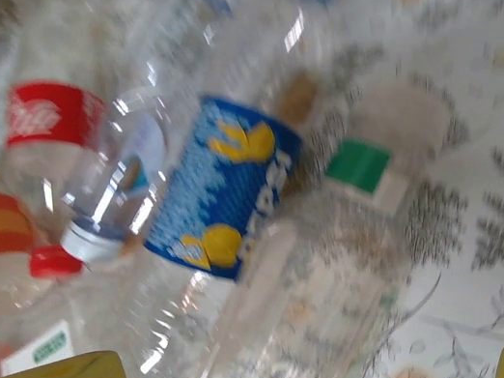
When the blue-labelled bottle at 259,97 and the red cap at 50,261 are slid together sideways, which edge of the red cap at 50,261 makes contact, right or left? -> Right
If the image were wrongly displayed as its mirror image, which way would one look from the red cap at 50,261 to find the blue-labelled bottle at 259,97, left or right? -> Left
